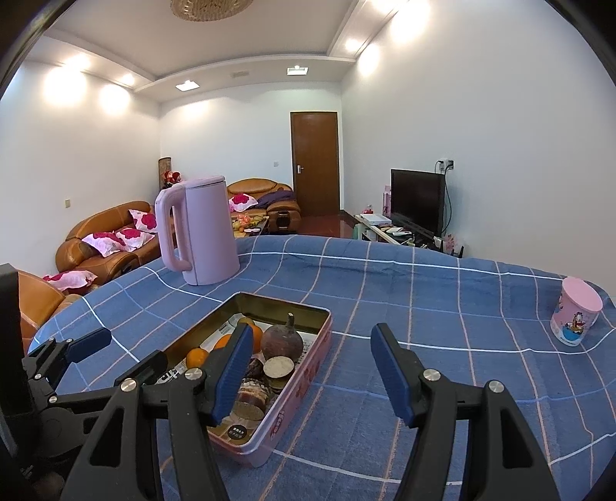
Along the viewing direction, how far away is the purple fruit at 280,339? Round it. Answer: Looks like 25 cm.
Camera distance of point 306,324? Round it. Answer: Estimated at 31 cm.
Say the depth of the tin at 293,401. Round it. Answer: 19 cm or so.
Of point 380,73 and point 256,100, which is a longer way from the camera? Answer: Point 256,100 is further.
